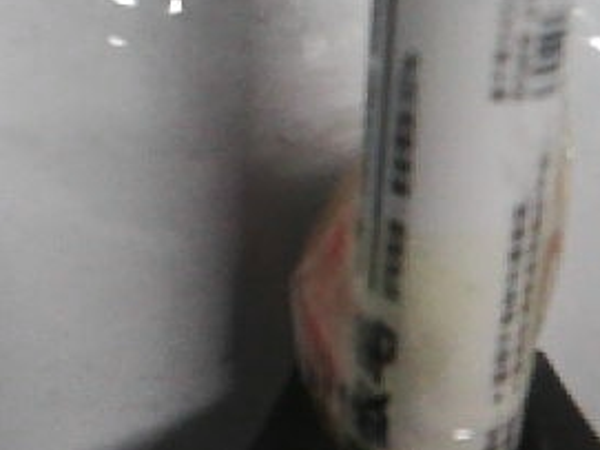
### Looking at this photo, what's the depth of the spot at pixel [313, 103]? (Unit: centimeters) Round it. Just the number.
11

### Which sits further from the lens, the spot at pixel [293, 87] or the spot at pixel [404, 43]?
spot at pixel [293, 87]

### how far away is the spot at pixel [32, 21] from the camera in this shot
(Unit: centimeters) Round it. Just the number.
10

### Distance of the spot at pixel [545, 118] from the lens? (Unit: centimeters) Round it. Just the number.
7

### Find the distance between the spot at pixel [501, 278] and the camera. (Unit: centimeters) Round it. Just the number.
8

